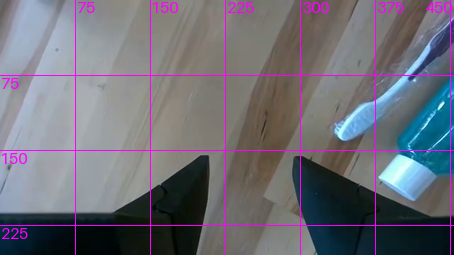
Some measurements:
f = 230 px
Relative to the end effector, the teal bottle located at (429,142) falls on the right.
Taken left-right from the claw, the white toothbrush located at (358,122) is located 8.0 cm to the right.
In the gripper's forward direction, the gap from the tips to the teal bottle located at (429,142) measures 3.1 cm.
